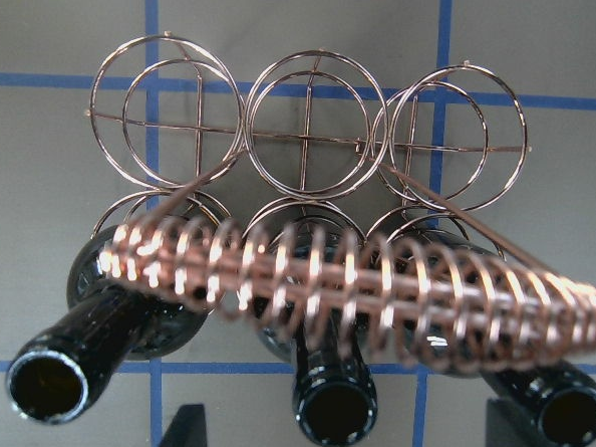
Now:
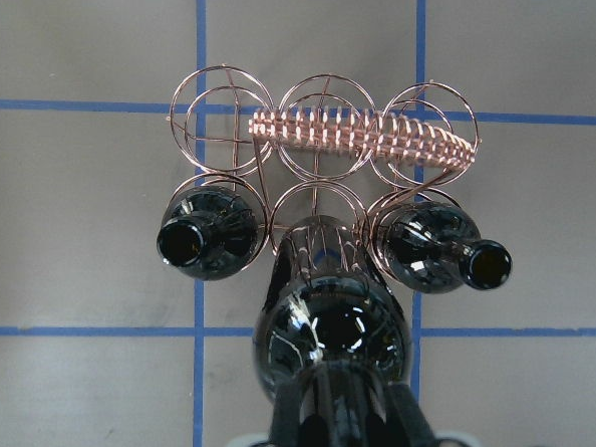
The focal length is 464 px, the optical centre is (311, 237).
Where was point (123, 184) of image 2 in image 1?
[53, 184]
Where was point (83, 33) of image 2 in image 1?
out of view
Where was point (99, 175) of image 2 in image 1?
[20, 172]
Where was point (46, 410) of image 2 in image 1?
out of view
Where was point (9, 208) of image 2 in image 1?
out of view
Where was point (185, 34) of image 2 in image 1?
out of view
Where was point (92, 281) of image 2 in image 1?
[19, 306]
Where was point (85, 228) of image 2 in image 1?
[6, 240]
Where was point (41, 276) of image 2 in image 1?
out of view
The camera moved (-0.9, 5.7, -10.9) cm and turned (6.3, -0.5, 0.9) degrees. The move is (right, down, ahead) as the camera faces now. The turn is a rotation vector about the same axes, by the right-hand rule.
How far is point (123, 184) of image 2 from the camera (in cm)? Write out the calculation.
Match in image 1: (53, 184)
Lens distortion: small
Corrected for the turn = (53, 184) rotated by (-6.3, 0.5, -0.9) degrees = (59, 239)
Shift in x = 59 - 123 = -64 px
Pixels from centre = 59 - 311 = -252 px
Depth = (focal length · move right - pixels from centre · move ahead) / shift = (464 · (-0.9) - (-252) · (-10.9)) / (-64) = (-417.6 - 2746.8) / (-64) = -3164.4 / (-64) = 49.4 cm
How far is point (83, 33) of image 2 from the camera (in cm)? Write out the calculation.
Match in image 1: out of view, so can't triangulate
Depth ≈ 48.0 cm
